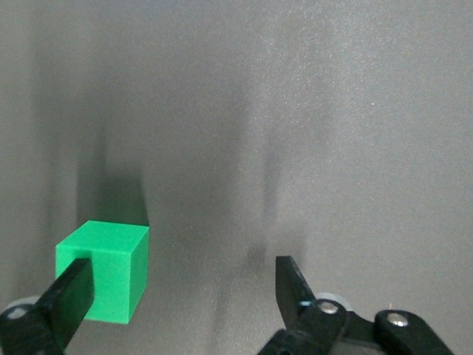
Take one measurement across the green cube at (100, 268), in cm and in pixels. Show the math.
Real span ~ 4.8 cm
Edge pixels: (96, 320), (105, 222)
Span in pixels = sqrt((105 - 96)**2 + (320 - 222)**2) = 98 px
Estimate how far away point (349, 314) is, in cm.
10.5
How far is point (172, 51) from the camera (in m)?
0.16
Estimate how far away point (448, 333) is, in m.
0.17
